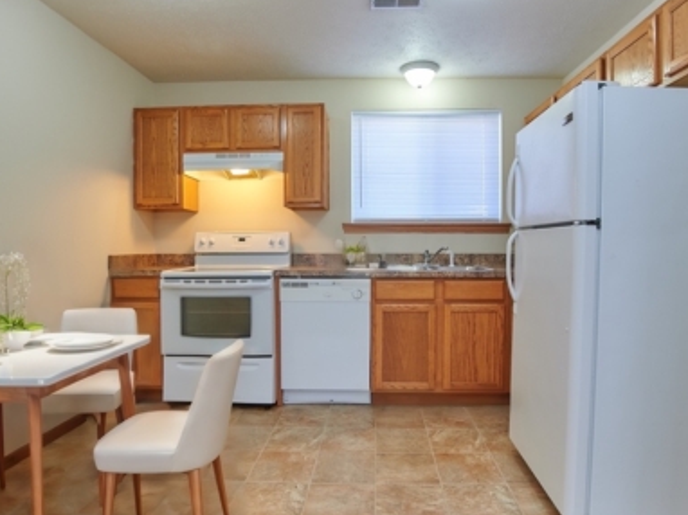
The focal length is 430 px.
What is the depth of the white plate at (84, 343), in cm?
167.6
